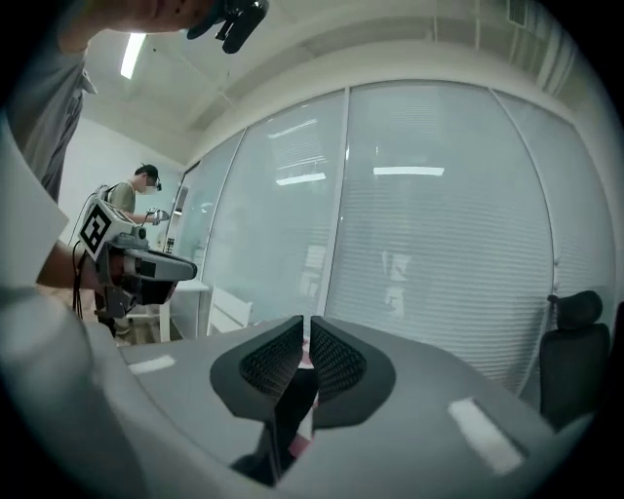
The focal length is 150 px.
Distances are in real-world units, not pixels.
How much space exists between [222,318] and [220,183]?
3.890 feet

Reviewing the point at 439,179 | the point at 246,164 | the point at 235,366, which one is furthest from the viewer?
the point at 246,164

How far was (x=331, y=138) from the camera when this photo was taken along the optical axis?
75.5cm

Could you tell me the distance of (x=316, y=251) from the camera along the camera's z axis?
0.670 m

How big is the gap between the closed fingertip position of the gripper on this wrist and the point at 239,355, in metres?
0.061

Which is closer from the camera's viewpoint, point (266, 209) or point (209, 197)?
point (266, 209)

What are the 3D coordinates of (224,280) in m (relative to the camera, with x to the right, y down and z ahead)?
(-0.589, 0.253, 0.933)

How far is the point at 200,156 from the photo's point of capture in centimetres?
181.0

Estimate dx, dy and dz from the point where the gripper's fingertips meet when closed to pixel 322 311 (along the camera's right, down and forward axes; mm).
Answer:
(62, 232, 481)

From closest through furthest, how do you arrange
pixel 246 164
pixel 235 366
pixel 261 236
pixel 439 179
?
pixel 235 366
pixel 439 179
pixel 261 236
pixel 246 164

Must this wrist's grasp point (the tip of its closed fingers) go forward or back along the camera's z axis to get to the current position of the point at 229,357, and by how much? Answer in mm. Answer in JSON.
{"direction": "back", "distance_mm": 59}

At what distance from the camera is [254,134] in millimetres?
1158

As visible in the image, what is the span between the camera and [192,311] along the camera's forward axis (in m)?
1.082

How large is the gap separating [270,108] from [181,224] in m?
1.762

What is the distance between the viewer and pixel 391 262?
522 mm

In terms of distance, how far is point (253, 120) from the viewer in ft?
4.070

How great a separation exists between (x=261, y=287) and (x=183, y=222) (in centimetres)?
165.3

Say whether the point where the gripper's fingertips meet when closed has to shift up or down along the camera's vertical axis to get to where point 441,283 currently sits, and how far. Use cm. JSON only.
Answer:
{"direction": "down", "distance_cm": 8.9}

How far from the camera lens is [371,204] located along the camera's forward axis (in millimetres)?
594

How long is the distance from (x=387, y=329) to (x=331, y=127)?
3.636 feet

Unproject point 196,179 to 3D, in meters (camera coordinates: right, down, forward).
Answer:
(-1.560, -0.890, 1.653)

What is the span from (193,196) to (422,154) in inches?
89.31

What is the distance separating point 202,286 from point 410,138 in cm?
159.4

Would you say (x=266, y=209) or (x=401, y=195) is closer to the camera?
(x=401, y=195)

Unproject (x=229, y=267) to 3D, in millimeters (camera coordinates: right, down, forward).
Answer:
(-543, 161, 930)

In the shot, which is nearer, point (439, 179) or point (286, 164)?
point (439, 179)

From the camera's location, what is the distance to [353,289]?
0.570 metres
